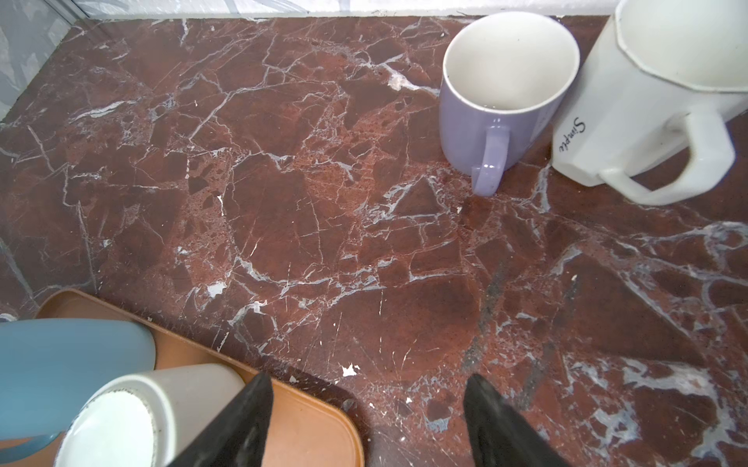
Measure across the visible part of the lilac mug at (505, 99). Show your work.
True span: about 8.8 cm
Opposite edges: (445, 53), (543, 128)
Apparent span = sqrt((543 - 445)^2 + (128 - 53)^2) = 123 px
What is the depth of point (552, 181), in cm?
23.7
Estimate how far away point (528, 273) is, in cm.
21.7
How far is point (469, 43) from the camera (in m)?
0.207
